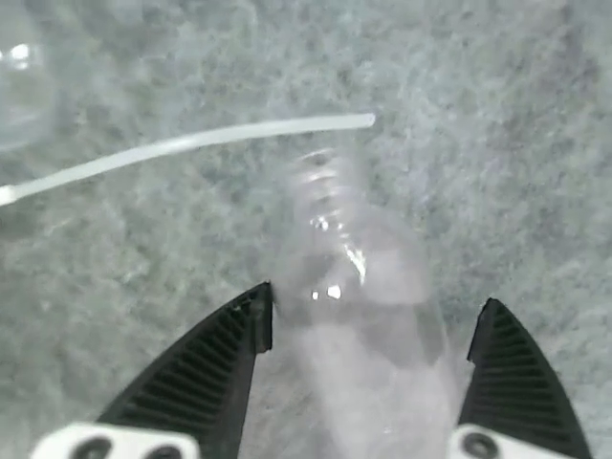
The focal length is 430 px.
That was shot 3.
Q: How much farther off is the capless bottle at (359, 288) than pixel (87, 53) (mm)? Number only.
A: 33
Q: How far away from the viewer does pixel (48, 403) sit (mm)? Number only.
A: 146
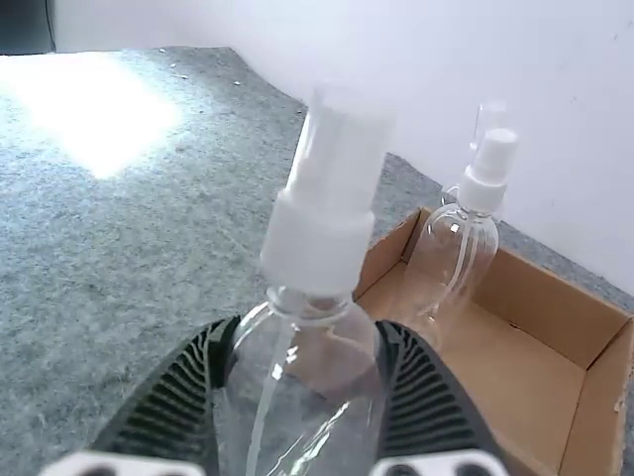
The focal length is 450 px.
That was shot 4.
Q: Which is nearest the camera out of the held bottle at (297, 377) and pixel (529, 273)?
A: held bottle at (297, 377)
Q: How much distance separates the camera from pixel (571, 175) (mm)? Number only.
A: 418
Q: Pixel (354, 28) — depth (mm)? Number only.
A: 527
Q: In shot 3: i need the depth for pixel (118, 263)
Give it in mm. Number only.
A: 129
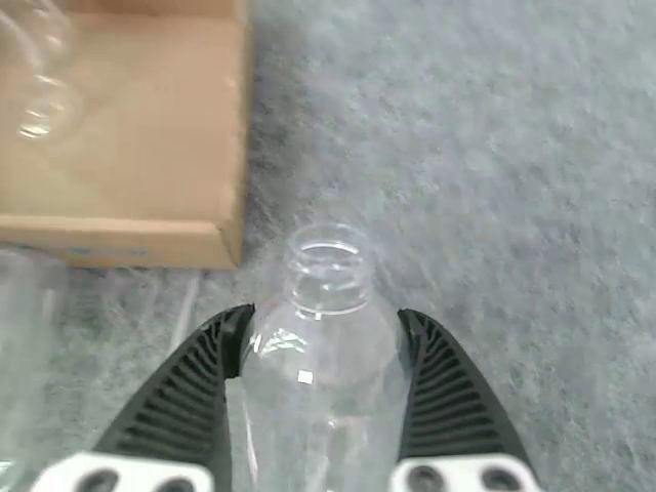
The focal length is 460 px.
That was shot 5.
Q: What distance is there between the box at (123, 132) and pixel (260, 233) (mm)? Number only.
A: 95
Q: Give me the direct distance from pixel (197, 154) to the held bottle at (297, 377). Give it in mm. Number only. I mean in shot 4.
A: 380
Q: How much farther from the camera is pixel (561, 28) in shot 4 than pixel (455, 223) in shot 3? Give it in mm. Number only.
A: 249
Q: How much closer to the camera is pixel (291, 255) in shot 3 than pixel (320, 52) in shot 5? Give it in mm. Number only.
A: 151
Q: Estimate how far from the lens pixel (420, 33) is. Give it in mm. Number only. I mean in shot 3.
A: 115
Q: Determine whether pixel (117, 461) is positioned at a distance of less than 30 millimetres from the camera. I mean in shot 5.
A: no
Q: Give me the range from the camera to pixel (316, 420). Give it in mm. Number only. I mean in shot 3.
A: 161
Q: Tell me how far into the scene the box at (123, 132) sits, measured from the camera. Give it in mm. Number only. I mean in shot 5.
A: 253
